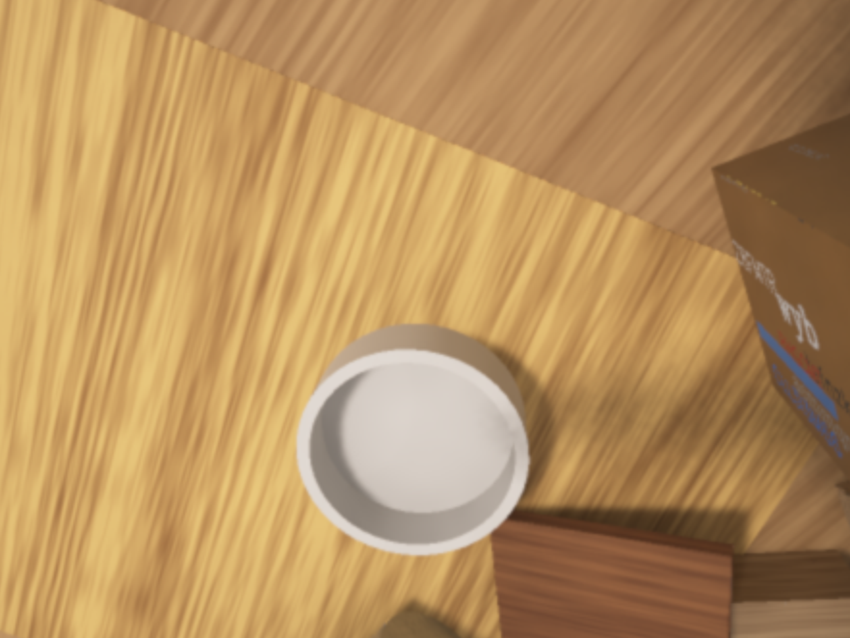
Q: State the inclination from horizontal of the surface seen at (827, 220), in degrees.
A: 90
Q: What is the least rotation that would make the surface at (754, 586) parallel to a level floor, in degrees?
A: 90
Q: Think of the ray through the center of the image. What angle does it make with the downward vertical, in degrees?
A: 20
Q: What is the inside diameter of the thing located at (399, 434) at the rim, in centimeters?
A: 7.5
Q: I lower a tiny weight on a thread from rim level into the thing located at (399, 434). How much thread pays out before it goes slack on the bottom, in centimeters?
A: 2.2
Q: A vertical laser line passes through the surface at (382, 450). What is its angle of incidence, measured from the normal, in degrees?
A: 0
